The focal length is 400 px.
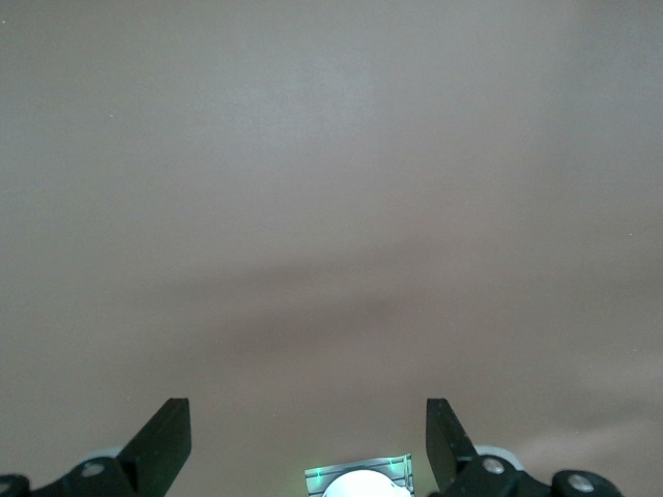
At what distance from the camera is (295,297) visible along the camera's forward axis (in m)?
0.653

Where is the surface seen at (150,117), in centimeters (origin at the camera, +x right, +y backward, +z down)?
(-26.5, -57.5, -19.5)

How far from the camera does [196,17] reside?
1.808ft

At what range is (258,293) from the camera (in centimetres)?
64.6

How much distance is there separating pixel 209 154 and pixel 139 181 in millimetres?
112

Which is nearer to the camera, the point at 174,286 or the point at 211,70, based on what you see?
the point at 211,70

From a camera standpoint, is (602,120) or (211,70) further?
(602,120)

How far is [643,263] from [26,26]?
3.342 ft

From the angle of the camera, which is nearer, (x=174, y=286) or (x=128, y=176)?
(x=128, y=176)

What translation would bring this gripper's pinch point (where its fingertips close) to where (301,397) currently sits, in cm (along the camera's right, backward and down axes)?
(-4.6, -52.9, 18.7)

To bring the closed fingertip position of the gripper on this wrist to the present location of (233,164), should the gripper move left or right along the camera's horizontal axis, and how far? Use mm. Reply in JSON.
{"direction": "left", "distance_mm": 141}

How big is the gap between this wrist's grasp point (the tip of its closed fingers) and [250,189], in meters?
0.487

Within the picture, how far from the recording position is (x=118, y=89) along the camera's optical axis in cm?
56.3

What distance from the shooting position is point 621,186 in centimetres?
66.0

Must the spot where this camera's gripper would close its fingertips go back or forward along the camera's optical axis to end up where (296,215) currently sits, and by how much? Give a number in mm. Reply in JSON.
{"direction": "forward", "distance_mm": 460}

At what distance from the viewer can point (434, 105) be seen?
1.984ft

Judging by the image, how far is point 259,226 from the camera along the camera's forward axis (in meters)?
0.623

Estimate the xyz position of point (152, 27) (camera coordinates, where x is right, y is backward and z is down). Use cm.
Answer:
(-25.1, -54.9, -31.2)

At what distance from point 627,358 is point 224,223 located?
759 millimetres

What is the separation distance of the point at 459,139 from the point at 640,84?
11.84 inches

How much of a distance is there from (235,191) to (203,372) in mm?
307

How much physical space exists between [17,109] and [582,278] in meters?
0.917

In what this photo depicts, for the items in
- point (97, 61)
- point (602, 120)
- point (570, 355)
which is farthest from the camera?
point (570, 355)

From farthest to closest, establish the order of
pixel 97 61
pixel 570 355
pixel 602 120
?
pixel 570 355 > pixel 602 120 > pixel 97 61

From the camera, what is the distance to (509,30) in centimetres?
59.0

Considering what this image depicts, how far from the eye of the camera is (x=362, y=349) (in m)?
0.684

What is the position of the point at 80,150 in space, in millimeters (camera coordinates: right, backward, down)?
(-368, -576, -148)
